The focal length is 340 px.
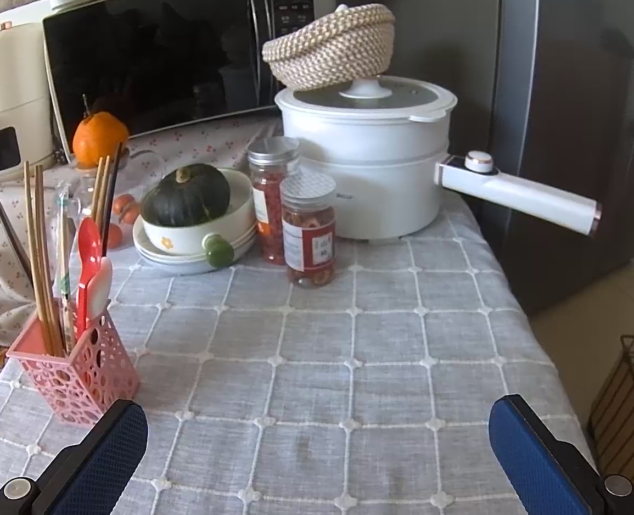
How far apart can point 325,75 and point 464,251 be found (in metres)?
0.288

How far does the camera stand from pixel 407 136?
0.438m

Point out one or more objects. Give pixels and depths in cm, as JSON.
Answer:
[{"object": "white electric pot", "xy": [369, 166], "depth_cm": 45.6}, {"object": "dark green squash", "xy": [191, 205], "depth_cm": 45.9}]

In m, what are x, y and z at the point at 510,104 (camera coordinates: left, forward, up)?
(-0.290, 0.522, 0.234)

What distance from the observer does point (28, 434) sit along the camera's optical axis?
0.290 metres

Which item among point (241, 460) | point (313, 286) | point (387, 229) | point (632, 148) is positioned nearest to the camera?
point (241, 460)

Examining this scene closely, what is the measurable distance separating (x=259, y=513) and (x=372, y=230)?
36.2 centimetres

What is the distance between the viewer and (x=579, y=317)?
0.831 meters

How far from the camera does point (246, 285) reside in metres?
0.471

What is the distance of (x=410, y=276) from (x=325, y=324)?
0.422 feet

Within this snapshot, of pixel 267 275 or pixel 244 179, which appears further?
pixel 244 179

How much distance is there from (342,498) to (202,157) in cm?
63.2

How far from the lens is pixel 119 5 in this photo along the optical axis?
0.476 meters

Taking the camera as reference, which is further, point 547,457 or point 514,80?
point 514,80

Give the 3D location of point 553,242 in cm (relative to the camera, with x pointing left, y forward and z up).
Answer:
(-47.4, 70.8, 3.4)

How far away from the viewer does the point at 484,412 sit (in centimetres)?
31.2

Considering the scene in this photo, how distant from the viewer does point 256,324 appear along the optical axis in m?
0.420

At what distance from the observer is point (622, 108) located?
61.3 cm
